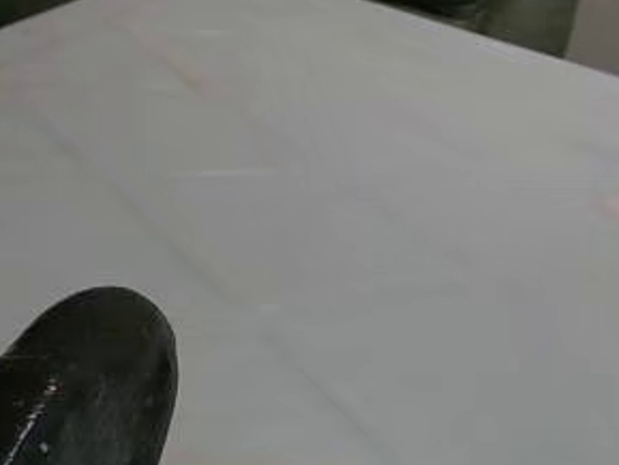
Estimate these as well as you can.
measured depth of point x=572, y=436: 0.28 meters
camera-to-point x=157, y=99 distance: 0.48 meters
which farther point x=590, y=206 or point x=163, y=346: Point x=590, y=206
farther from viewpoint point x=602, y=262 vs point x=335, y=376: Point x=602, y=262
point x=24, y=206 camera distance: 0.34 meters
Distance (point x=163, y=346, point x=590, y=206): 0.42 meters
